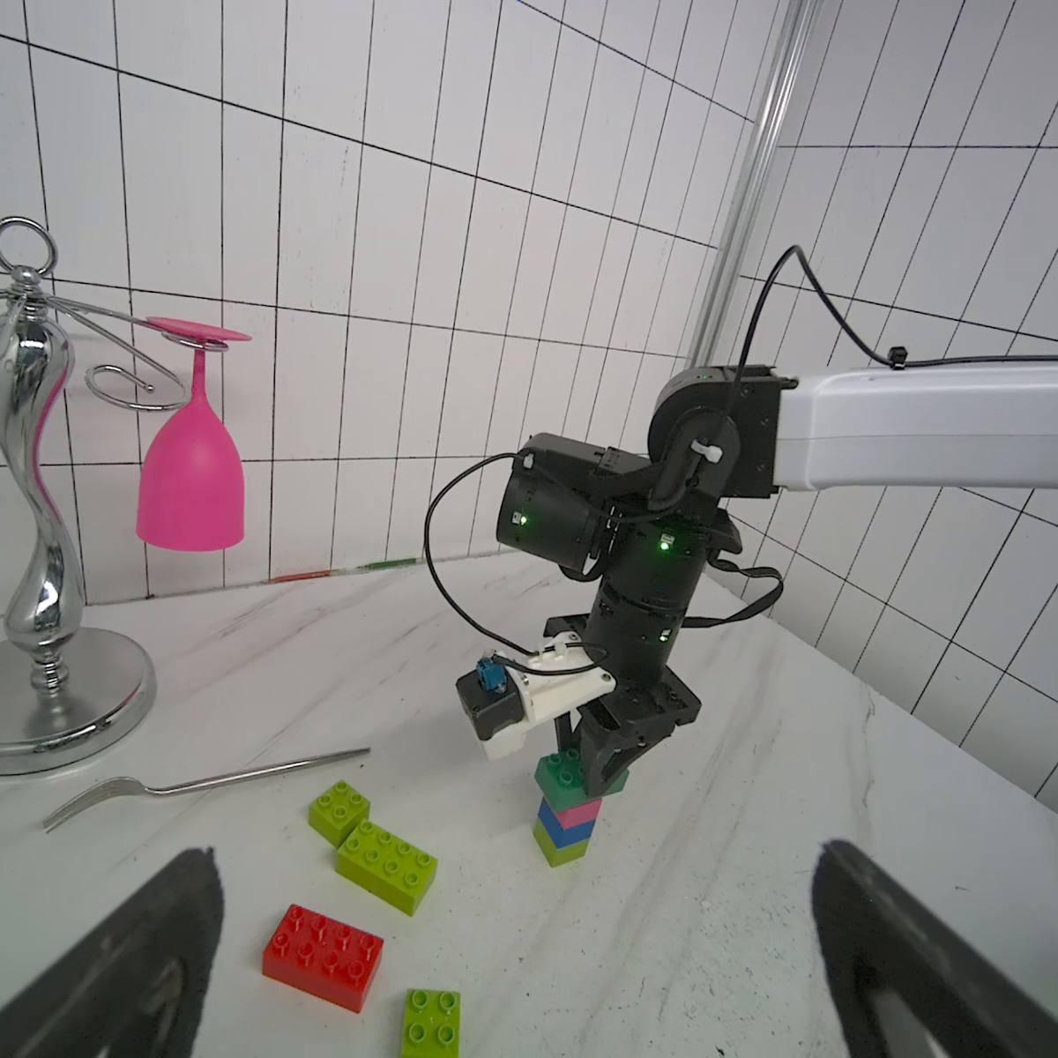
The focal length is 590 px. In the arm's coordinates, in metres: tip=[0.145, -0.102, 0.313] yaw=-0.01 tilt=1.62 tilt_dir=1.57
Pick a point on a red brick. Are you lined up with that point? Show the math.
Red brick: at (324, 958)
Where the gripper would land, going straight down: below the image
Gap right in the image ~ -0.045 m
Gap up in the image ~ 0.155 m
Image right, in the arm's axes = (cos(yaw), sin(yaw)) = (cos(-0.01), sin(-0.01)) = (1.000, -0.010)
Image up, in the arm's axes = (-sin(yaw), cos(yaw)) = (0.010, 1.000)
Move = gap right * image right + gap up * image up = -0.045 * (1.000, -0.010) + 0.155 * (0.010, 1.000) = (-0.043, 0.155) m
Goal = tip + move = (0.145, -0.102) + (-0.043, 0.155) = (0.102, 0.053) m
Length of the move = sqrt((-0.043)**2 + 0.155**2) = 0.161 m
Lined up (within 0.02 m)? 0.161 >= 0.02, so no
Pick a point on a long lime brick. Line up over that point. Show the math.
Long lime brick: at (386, 865)
Where the gripper would land, going straight down: below the image
Gap right in the image ~ -0.019 m
Gap up in the image ~ 0.215 m
Image right, in the arm's axes = (cos(yaw), sin(yaw)) = (cos(-0.01), sin(-0.01)) = (1.000, -0.010)
Image up, in the arm's axes = (-sin(yaw), cos(yaw)) = (0.010, 1.000)
Move = gap right * image right + gap up * image up = -0.019 * (1.000, -0.010) + 0.215 * (0.010, 1.000) = (-0.017, 0.215) m
Goal = tip + move = (0.145, -0.102) + (-0.017, 0.215) = (0.128, 0.113) m
Length of the move = sqrt((-0.017)**2 + 0.215**2) = 0.216 m
Lined up before moving (within 0.02 m)? 0.216 >= 0.02, so no
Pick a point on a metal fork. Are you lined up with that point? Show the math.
Metal fork: at (196, 787)
Where the gripper would land, going straight down: below the image
Gap right in the image ~ -0.167 m
Gap up in the image ~ 0.260 m
Image right, in the arm's axes = (cos(yaw), sin(yaw)) = (cos(-0.01), sin(-0.01)) = (1.000, -0.010)
Image up, in the arm's axes = (-sin(yaw), cos(yaw)) = (0.010, 1.000)
Move = gap right * image right + gap up * image up = -0.167 * (1.000, -0.010) + 0.260 * (0.010, 1.000) = (-0.164, 0.262) m
Goal = tip + move = (0.145, -0.102) + (-0.164, 0.262) = (-0.019, 0.160) m
Length of the move = sqrt((-0.164)**2 + 0.262**2) = 0.309 m
Lined up (within 0.02 m)? 0.309 >= 0.02, so no
